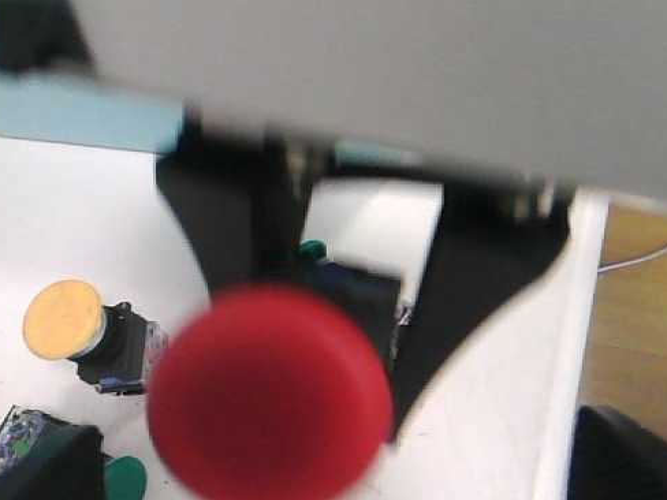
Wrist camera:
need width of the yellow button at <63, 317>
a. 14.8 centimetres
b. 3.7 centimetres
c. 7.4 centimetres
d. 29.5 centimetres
b
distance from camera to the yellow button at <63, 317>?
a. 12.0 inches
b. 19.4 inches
a
